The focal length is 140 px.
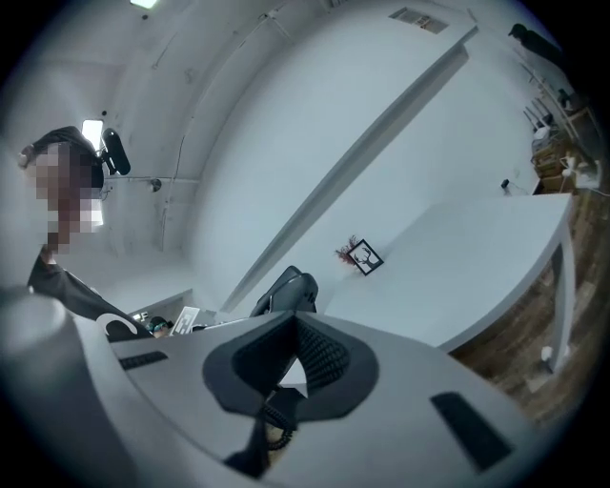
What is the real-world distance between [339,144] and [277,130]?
595 mm

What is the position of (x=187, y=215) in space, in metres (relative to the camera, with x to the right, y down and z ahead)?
(-1.927, -0.438, 1.993)

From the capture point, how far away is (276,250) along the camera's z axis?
1.48 metres

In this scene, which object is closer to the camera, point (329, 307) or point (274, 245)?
point (329, 307)

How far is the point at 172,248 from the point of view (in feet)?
7.17

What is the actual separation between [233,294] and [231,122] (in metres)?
2.19

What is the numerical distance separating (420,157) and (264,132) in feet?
4.33

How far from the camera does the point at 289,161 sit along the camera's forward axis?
1092mm

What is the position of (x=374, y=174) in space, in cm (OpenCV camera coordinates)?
(52.3, -50.1, 95.3)

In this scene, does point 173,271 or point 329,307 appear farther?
point 173,271

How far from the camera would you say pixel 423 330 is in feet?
0.75

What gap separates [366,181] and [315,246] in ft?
2.22

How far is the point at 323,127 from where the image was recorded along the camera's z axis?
0.91 meters

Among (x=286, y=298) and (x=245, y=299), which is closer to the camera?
(x=286, y=298)

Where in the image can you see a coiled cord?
(274,421)

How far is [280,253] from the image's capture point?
1463mm

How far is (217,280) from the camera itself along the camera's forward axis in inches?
74.75

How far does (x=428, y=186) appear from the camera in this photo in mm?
791
